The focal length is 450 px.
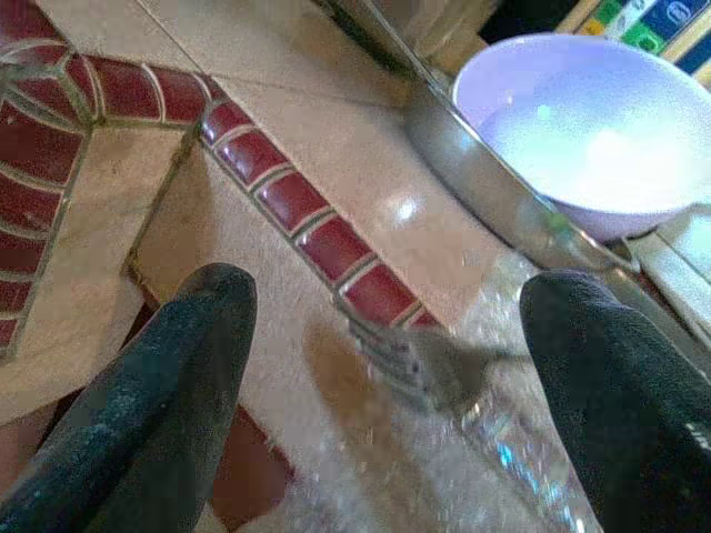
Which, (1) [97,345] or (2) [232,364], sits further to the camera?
(1) [97,345]

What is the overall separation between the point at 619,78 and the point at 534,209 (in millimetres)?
137

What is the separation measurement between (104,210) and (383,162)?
0.120 m

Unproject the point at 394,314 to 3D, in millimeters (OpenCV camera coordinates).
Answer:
(11, 14, 133)

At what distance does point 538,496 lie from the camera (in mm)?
121

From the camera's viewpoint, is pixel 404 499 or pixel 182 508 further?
pixel 404 499

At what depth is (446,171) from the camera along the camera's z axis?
9.24 inches

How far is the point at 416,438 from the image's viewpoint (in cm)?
13.0

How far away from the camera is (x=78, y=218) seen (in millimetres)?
130

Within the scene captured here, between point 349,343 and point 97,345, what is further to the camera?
point 97,345

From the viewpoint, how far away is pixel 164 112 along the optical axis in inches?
5.20

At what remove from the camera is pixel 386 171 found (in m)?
0.203

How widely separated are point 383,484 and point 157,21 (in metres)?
0.182

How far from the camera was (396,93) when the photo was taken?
0.318 meters

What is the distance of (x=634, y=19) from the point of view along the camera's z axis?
0.388 m

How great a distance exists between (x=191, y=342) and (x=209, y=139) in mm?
96

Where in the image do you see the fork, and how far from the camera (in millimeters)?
(428, 364), 126 millimeters

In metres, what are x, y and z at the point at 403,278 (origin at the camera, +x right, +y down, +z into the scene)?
(0.015, 0.003, 0.146)
